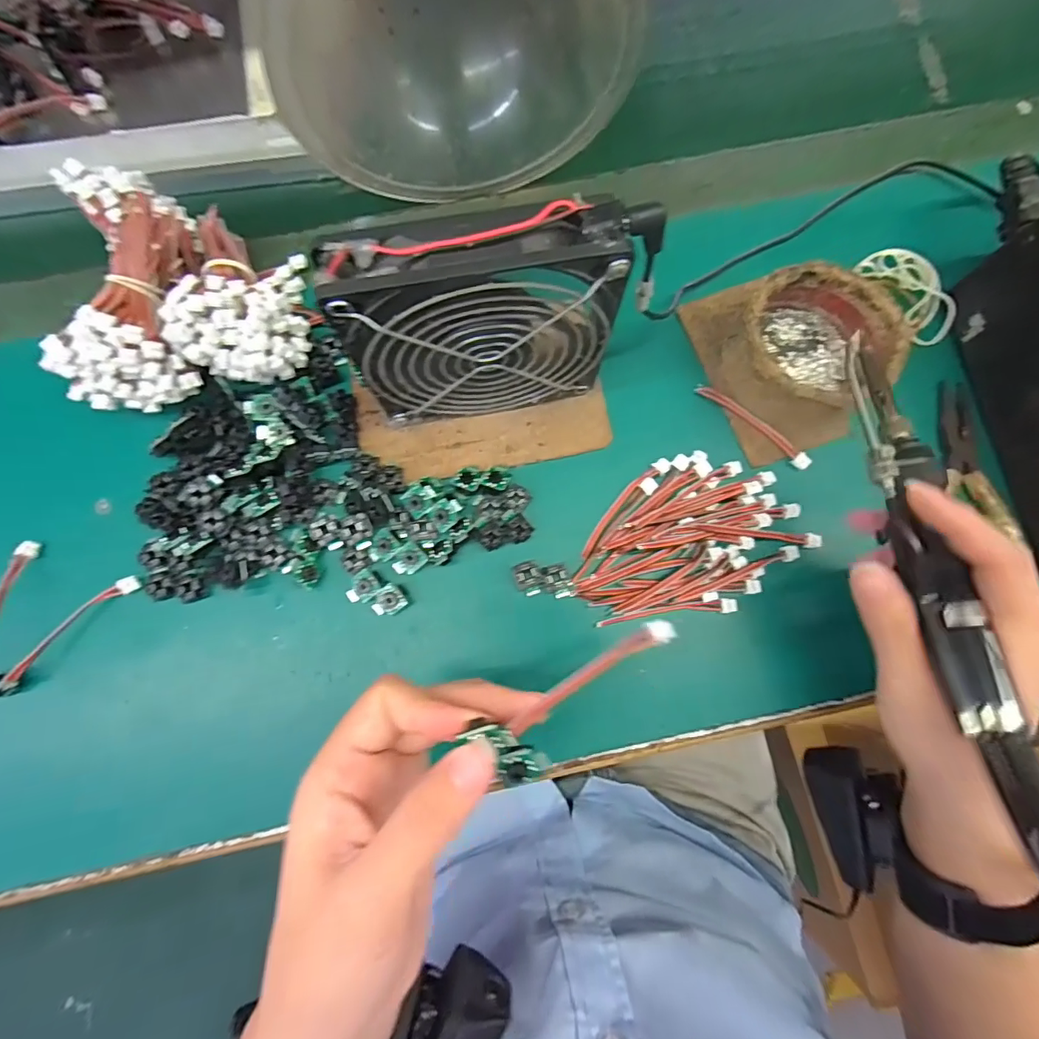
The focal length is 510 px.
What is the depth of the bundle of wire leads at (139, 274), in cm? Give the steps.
Edges: (129, 171), (115, 411)
Physical span ≈ 13.0 cm
Apparent span = √((129 - 115)² + (411 - 171)²) = 240 px
Depth = focal length · physical span / apparent span = 510 · 13.0 / 240 = 27.6 cm
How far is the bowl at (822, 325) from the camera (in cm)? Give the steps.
Edges: (747, 335), (912, 335)
Physical span ≈ 9.2 cm
Apparent span = 912 - 747 = 165 px
Depth = focal length · physical span / apparent span = 510 · 9.2 / 165 = 28.4 cm
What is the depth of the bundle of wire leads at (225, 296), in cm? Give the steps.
Edges: (165, 292), (309, 357)
Physical span ≈ 8.6 cm
Apparent span = √((309 - 165)² + (357 - 292)²) = 158 px
Depth = focal length · physical span / apparent span = 510 · 8.6 / 158 = 27.8 cm
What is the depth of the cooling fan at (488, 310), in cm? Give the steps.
Edges: (315, 295), (662, 247)
Physical span ≈ 16.5 cm
Apparent span = √((662 - 315)² + (295 - 247)²) = 350 px
Depth = focal length · physical span / apparent span = 510 · 16.5 / 350 = 24.0 cm
